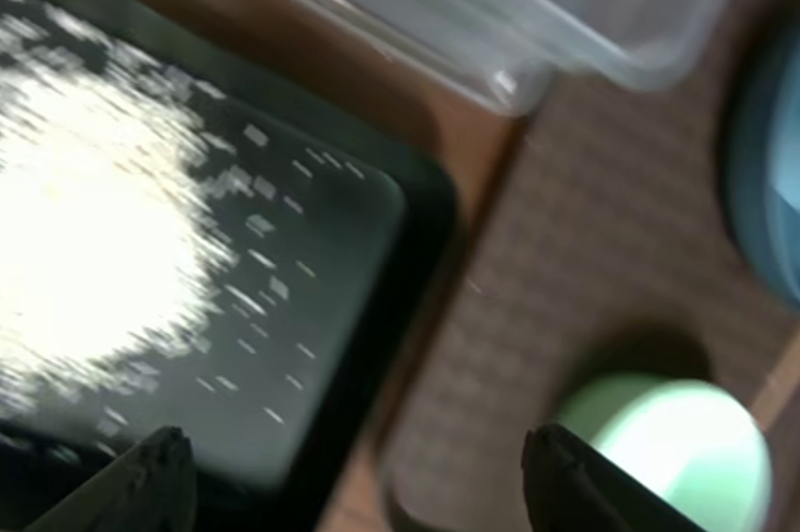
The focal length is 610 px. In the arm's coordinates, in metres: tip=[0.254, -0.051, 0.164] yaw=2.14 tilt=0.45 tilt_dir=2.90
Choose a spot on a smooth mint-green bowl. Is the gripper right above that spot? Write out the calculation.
Smooth mint-green bowl: pixel (670, 428)
Where the gripper would land: (217, 264)
Offset right in the image ≈ 0.245 m
Offset up in the image ≈ -0.103 m
Image right, in the arm's axes = (cos(yaw), sin(yaw)) = (cos(2.14), sin(2.14)) = (-0.539, 0.842)
Image up, in the arm's axes = (-sin(yaw), cos(yaw)) = (-0.842, -0.539)
Move = offset right * image right + offset up * image up = 0.245 * (-0.539, 0.842) + (-0.103) * (-0.842, -0.539) = (-0.045, 0.262) m
Goal = tip + move = (0.254, -0.051) + (-0.045, 0.262) = (0.209, 0.211) m
Distance to move = sqrt((-0.045)^2 + 0.262^2) = 0.266 m
Lined up (within 0.02 m)? 0.266 >= 0.02, so no
